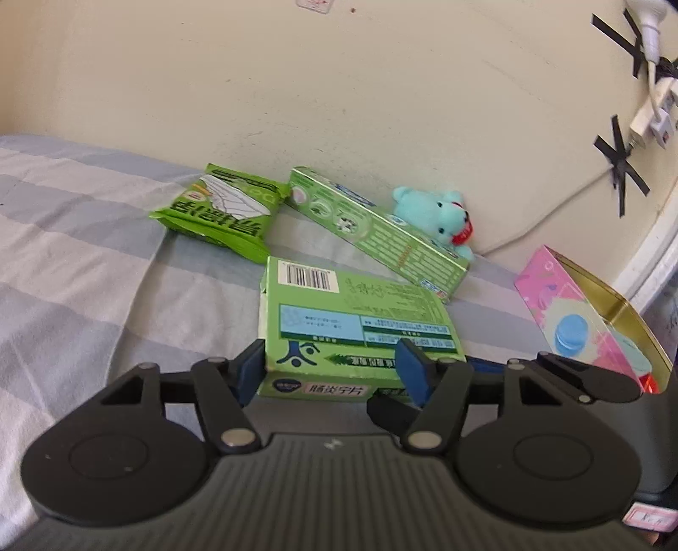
Q1. Taking the flat green box at x=352, y=314 as the reference, how far behind it is the long green toothpaste box at x=382, y=237 in depth, in cm? Answer in a sentence.
A1. Depth difference is 12.4 centimetres.

Q2. Please tell me the depth of the green snack pack at x=220, y=211 as seen from the camera. Answer in cm. Tell me briefly.
A2. 22.1 centimetres or so.

Q3. Pixel x=369, y=344 vs the gold tin at x=572, y=314, which is nearer the lens? Answer in a sentence.
A3. Pixel x=369, y=344 is closer to the camera.

Q4. Which of the striped bed sheet at x=64, y=254 and pixel x=115, y=85 is at the front, depth-wise? Answer in a sentence.
A4. That would be the striped bed sheet at x=64, y=254.

Q5. Tell me how far it is between the gold tin at x=572, y=314 and the long green toothpaste box at x=382, y=237. Answer in cm. Answer in a sentence.
A5. I get 22.9 centimetres.

Q6. Identify the one closer to the camera: pixel x=101, y=326 or the teal bear at x=437, y=215. Tell me briefly.
A6. Should be pixel x=101, y=326.

Q7. Pixel x=409, y=304 and pixel x=298, y=350: which one is nearer to the camera? Tell me briefly.
A7. Should be pixel x=298, y=350.

Q8. How far into the scene is pixel x=556, y=147, counting from the camera, in cm? Tell me briefly.
A8. Somewhere near 31.9 centimetres.

